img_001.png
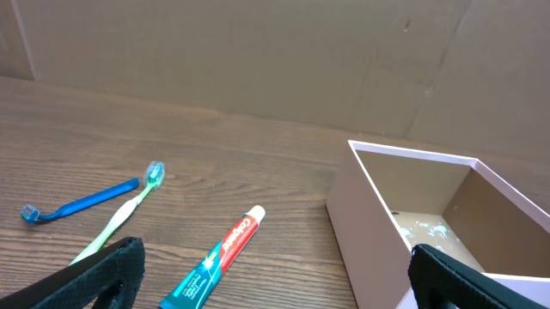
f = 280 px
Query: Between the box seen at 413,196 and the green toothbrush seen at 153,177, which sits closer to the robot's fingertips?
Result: green toothbrush
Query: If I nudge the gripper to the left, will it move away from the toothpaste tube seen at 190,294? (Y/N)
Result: N.
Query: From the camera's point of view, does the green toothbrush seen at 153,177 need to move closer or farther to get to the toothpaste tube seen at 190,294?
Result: closer
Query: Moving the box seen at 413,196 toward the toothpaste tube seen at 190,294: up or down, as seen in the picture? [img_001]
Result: down
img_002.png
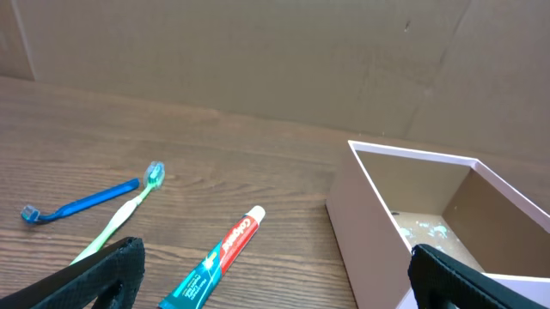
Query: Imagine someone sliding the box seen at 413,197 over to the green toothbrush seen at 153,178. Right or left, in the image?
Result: left
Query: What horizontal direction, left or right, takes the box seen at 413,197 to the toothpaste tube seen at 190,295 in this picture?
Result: left
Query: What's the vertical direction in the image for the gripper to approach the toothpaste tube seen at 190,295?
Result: down
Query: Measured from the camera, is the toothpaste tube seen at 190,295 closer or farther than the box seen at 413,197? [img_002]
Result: closer
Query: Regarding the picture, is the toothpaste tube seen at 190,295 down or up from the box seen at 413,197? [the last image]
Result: down
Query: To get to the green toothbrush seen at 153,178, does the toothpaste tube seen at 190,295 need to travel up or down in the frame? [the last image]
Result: up
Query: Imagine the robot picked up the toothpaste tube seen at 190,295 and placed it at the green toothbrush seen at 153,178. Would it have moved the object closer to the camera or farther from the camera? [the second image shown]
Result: farther
